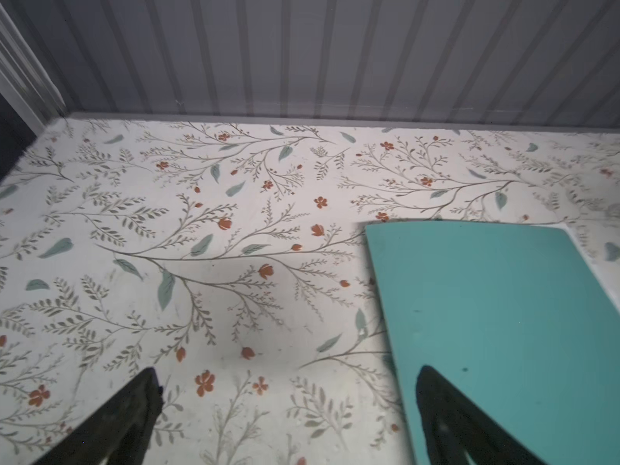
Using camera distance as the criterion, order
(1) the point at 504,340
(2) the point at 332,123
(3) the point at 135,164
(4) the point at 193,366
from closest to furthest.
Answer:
(4) the point at 193,366
(1) the point at 504,340
(3) the point at 135,164
(2) the point at 332,123

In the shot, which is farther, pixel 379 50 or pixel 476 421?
pixel 379 50

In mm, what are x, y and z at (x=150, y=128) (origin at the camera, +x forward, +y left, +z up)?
(365, 236, 143)

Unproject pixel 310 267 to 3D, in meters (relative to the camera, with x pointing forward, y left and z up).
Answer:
(0.272, 0.001, -0.034)

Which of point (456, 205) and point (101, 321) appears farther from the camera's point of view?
point (456, 205)

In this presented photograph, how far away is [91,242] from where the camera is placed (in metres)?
0.259

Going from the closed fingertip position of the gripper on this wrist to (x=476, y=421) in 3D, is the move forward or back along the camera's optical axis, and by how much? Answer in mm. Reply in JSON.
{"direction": "back", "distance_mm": 21}

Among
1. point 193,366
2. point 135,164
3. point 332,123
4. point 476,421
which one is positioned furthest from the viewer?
point 332,123

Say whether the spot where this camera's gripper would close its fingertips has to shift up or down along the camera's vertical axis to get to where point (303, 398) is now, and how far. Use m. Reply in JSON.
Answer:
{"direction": "down", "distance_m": 0.073}

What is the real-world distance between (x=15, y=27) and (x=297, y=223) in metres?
0.450

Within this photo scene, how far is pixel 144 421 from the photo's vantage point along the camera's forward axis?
8.0 centimetres

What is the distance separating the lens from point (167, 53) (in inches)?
13.98

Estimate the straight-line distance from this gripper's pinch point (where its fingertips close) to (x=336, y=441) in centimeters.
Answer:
14.2

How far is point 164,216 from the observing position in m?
0.287

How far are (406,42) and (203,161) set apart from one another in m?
0.317

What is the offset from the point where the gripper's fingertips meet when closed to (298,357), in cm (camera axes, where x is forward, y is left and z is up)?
(13.0, 0.1, -4.9)

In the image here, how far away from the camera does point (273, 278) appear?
0.261 meters

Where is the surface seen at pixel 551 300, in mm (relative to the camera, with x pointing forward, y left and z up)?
(279, -236, -63)

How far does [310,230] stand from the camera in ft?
0.975

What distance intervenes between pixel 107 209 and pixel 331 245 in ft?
0.858

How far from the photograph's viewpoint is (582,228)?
341 mm

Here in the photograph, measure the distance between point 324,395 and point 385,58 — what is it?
407mm

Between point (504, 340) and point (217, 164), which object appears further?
point (217, 164)

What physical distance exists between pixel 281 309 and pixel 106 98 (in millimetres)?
435

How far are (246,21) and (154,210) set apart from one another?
25.8cm

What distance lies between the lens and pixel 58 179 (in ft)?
0.979

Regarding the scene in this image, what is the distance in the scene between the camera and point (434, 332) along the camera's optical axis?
0.810 feet
